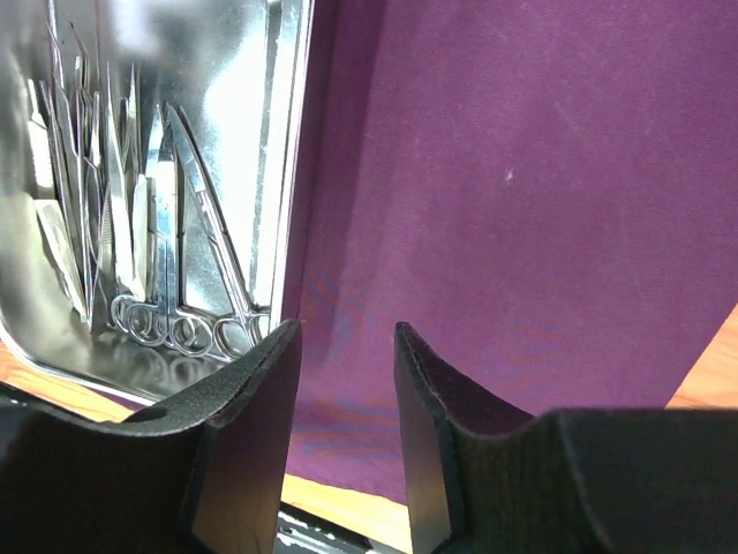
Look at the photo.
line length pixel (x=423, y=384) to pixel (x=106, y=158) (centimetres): 22
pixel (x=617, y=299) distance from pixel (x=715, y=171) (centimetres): 6
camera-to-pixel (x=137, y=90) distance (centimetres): 22
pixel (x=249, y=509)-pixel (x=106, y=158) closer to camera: pixel (x=249, y=509)
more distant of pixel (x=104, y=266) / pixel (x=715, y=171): pixel (x=104, y=266)
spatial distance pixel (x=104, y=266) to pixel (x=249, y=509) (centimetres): 22
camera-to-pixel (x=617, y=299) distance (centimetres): 20
